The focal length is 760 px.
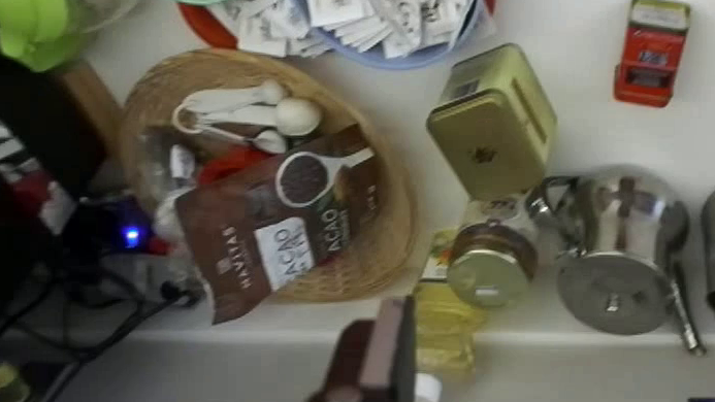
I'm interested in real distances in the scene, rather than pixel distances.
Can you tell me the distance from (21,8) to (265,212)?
243mm

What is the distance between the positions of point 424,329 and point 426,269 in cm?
7.3

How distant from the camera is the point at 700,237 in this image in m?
0.659

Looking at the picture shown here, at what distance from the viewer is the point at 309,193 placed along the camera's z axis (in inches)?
27.24

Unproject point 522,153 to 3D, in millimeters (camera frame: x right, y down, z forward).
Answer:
(123, -36, 558)

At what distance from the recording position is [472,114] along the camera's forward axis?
0.547 meters

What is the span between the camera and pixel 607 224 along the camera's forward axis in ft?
1.982

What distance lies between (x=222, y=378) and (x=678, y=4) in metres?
0.603

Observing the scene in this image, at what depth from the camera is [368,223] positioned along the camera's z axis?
763 mm

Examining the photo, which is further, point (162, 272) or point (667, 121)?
point (162, 272)

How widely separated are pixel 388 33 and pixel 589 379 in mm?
367

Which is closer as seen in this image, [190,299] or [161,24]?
[161,24]

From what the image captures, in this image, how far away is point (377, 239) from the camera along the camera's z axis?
2.541 ft

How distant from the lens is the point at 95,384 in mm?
918

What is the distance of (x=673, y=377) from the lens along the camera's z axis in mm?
650

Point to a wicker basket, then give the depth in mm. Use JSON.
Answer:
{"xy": [399, 222], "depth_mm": 747}

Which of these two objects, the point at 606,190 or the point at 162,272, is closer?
the point at 606,190

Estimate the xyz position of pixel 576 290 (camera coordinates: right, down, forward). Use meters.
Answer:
(0.186, 0.076, 0.626)
